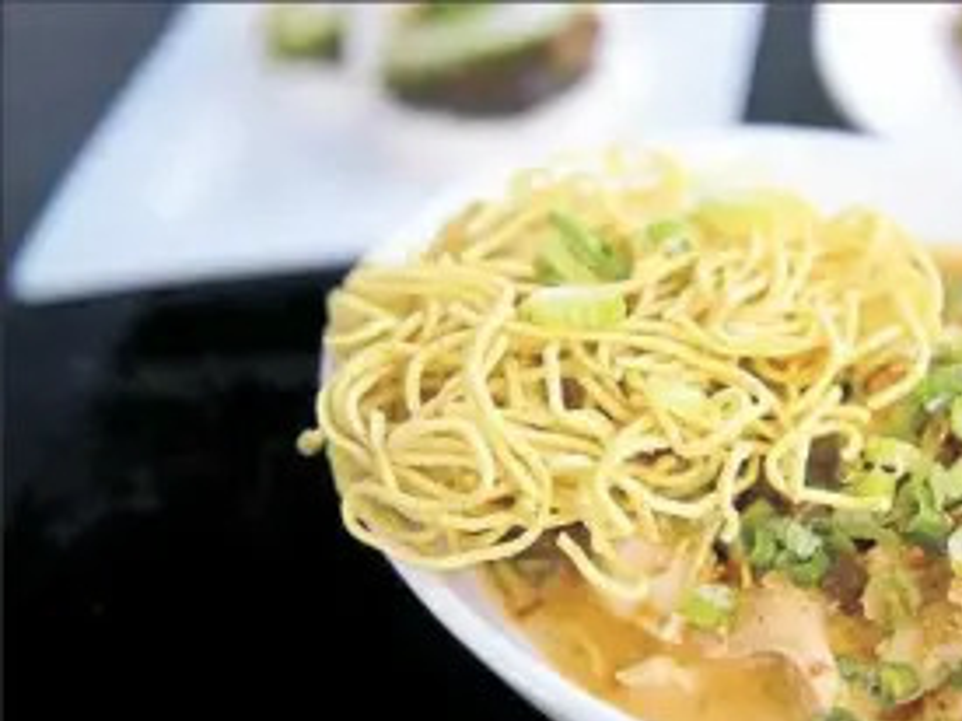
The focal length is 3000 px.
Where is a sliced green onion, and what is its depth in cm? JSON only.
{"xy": [575, 306], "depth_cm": 51.7}
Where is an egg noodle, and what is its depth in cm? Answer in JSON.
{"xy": [610, 362], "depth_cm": 51.0}
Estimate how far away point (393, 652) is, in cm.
56.0
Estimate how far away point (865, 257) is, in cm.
54.5
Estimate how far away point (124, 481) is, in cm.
60.3
